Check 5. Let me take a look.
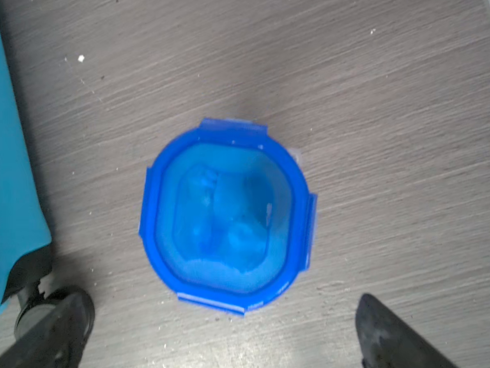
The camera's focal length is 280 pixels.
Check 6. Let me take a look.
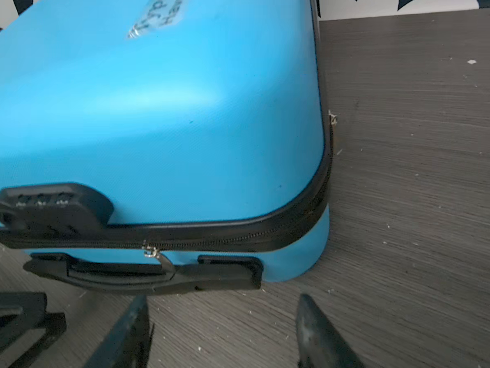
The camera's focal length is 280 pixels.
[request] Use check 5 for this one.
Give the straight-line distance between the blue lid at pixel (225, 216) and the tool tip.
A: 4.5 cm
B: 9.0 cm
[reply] A
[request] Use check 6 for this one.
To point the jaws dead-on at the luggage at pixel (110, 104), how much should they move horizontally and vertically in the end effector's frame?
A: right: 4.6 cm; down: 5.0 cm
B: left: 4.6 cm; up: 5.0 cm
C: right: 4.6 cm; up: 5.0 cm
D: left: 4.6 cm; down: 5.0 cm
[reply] B
